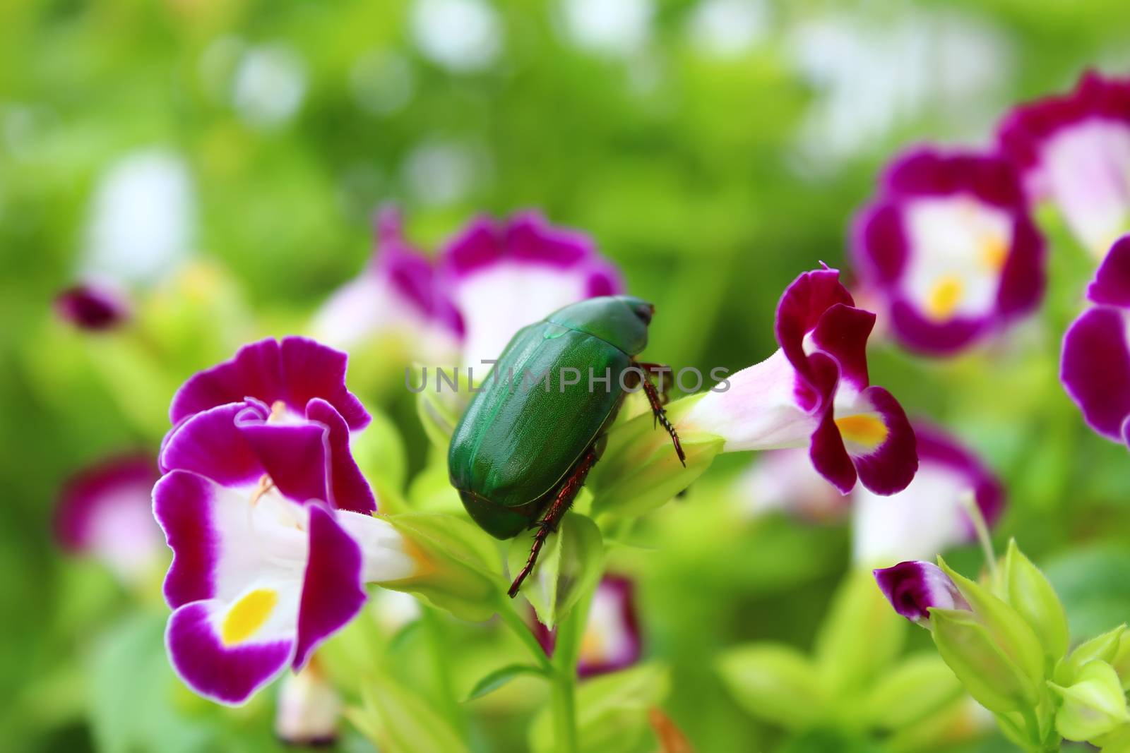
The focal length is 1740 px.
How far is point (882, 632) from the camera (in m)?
0.173
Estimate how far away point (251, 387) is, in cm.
13.9
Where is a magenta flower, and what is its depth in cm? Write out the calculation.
Pixel: (265, 517)
Opposite edges: (244, 700), (288, 338)
Size in pixels = √((288 - 244)² + (700 - 338)²) = 365 px
True size ≈ 2.8 cm
Depth = focal length × true size / size in pixels = 1740 × 2.8 / 365 = 13.3 cm
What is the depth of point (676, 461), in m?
0.139
